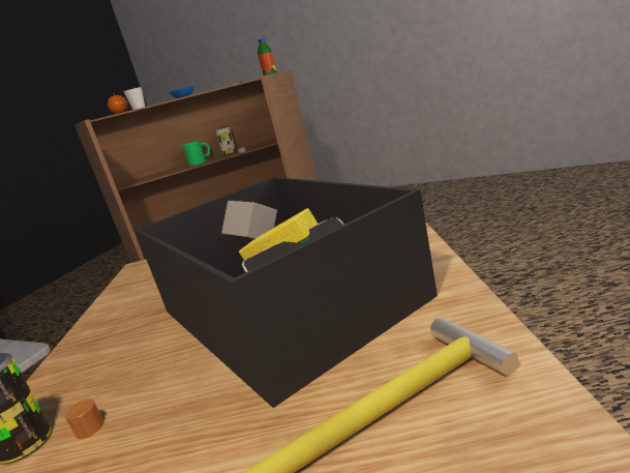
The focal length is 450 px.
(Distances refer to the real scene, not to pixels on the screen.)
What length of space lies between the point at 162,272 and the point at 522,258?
2048 mm

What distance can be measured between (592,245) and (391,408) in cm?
221.8

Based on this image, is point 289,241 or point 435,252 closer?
point 289,241

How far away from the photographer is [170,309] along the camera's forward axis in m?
0.825

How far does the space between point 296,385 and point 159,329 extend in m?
0.352

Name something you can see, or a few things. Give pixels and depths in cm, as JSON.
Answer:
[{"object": "cylinder", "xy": [84, 418], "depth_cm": 56.1}, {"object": "box", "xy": [247, 219], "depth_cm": 76.2}, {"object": "hammer", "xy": [381, 402], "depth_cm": 47.6}, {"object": "can", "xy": [9, 411], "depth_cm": 54.0}]

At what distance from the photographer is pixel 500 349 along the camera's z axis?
0.502 m

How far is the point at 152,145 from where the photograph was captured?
2029 millimetres

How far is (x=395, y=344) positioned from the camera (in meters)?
0.599

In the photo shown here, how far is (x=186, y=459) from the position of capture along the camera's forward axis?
1.622 feet

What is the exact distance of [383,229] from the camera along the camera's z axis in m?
0.599

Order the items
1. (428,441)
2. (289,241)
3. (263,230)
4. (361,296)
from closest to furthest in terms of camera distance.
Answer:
(428,441) → (361,296) → (289,241) → (263,230)

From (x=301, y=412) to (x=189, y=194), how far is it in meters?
1.764

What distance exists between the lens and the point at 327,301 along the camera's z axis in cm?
56.2

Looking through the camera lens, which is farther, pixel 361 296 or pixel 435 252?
pixel 435 252

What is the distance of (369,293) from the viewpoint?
0.602 meters

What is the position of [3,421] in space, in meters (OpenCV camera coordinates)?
(-0.371, 0.221, 0.537)

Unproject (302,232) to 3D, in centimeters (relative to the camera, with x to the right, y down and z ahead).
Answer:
(-1.8, -0.6, 64.5)
